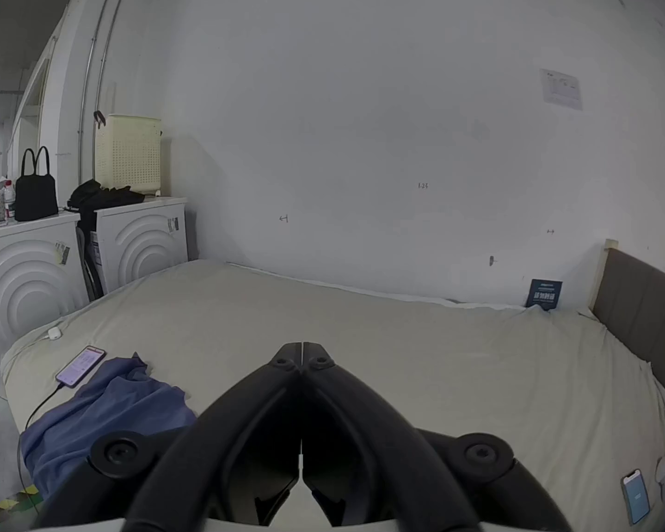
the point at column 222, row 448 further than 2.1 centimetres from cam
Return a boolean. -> True
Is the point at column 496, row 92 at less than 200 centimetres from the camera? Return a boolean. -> True
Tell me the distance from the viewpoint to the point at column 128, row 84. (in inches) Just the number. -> 50.8
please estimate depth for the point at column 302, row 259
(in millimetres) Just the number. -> 1289
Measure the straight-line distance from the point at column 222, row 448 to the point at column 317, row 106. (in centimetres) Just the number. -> 126.5
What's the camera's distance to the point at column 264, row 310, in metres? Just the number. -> 0.871
